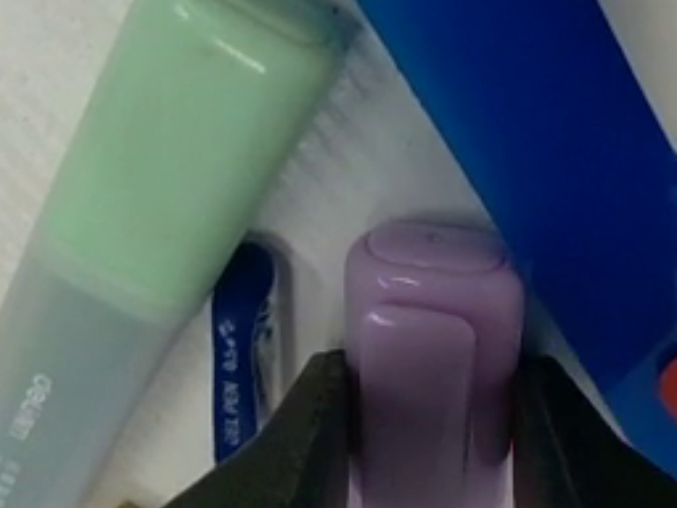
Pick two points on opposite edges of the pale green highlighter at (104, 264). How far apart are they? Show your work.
Real size ≈ 2.3 cm
Edge pixels: (34, 231), (196, 308)
Apparent size = √((196 − 34)² + (308 − 231)²) = 179 px
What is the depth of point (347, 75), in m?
0.13
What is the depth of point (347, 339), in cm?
13.7
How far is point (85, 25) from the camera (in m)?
0.13
